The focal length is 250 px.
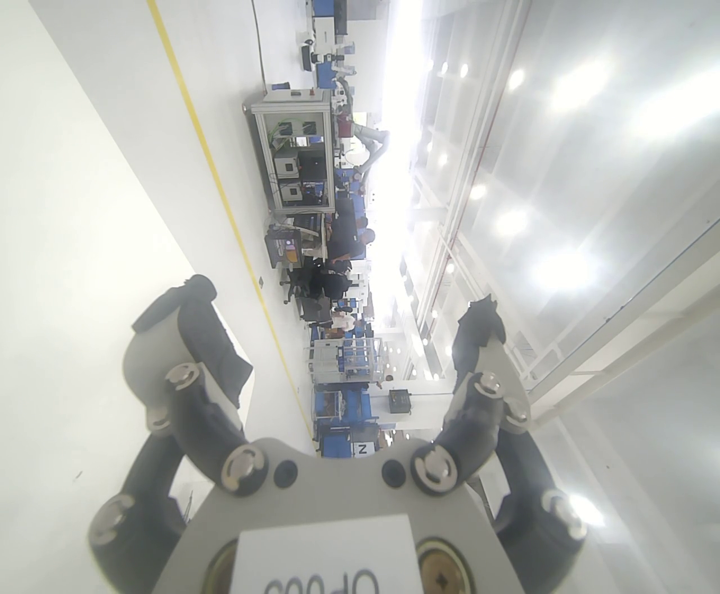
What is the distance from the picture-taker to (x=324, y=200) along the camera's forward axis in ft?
11.20

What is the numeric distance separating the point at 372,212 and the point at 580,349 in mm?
4577

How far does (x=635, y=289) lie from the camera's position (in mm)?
2879

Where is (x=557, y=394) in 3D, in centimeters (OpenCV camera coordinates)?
(362.6, 170.4, 430.9)

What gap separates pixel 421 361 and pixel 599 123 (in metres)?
5.60

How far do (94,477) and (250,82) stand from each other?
3470 mm

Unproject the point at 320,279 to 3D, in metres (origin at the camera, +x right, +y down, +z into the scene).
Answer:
(-0.426, -0.256, 4.096)

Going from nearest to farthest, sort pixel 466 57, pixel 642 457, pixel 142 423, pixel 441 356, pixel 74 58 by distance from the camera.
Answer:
pixel 142 423 → pixel 74 58 → pixel 642 457 → pixel 466 57 → pixel 441 356

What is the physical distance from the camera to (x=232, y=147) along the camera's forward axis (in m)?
2.25

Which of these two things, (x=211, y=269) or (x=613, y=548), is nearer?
(x=211, y=269)

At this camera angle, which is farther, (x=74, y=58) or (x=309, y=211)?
(x=309, y=211)

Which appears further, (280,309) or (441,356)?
(441,356)

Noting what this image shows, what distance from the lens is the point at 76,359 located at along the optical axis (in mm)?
314

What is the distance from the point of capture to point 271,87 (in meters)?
2.98

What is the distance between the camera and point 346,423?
5858 mm

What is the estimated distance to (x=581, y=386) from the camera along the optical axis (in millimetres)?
4020

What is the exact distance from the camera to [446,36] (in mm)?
4778

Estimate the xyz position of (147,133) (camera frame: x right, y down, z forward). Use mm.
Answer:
(-1037, -842, 1304)

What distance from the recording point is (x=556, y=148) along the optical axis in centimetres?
344.7

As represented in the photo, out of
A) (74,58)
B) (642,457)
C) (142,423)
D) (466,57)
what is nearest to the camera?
(142,423)

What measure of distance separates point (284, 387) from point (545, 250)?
4.52 meters

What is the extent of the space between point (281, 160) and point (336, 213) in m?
0.97

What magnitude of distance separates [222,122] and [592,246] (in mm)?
4414
